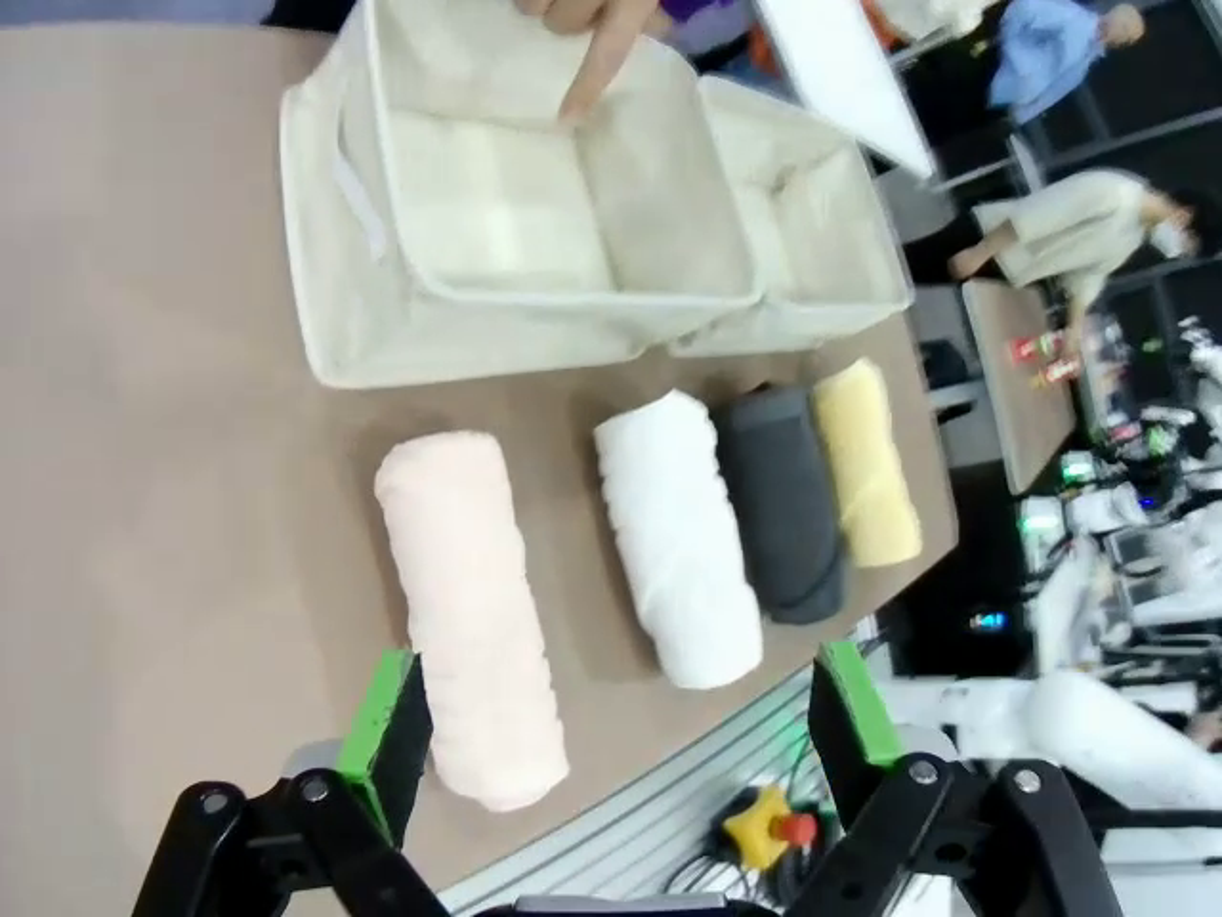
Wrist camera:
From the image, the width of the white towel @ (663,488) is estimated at 0.084m.
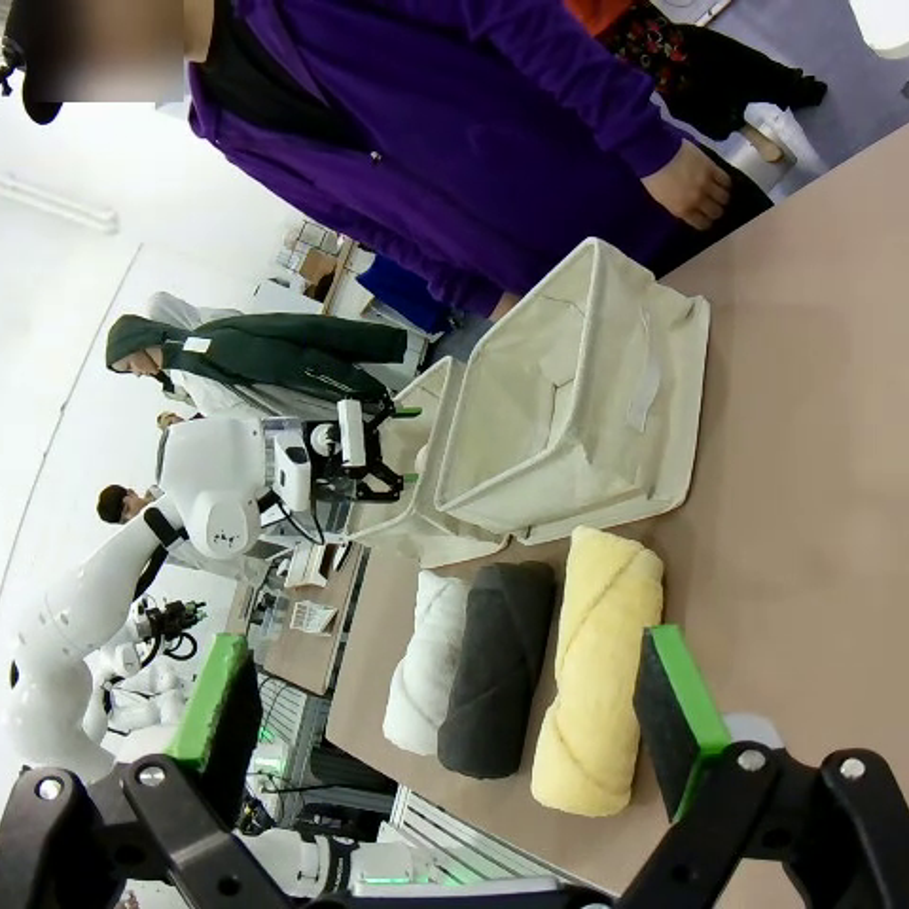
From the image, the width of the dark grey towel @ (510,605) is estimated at 0.080m.
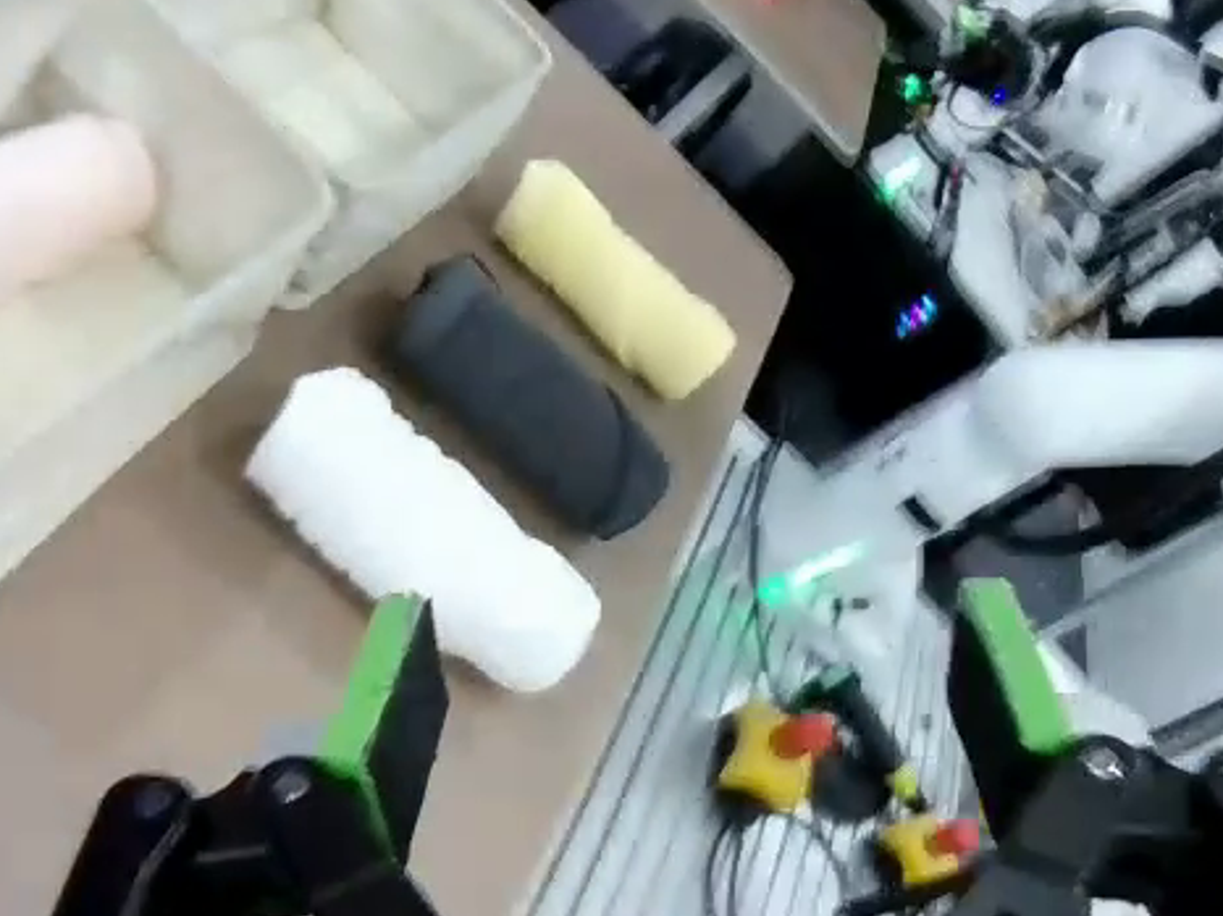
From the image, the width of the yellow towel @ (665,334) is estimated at 0.072m.
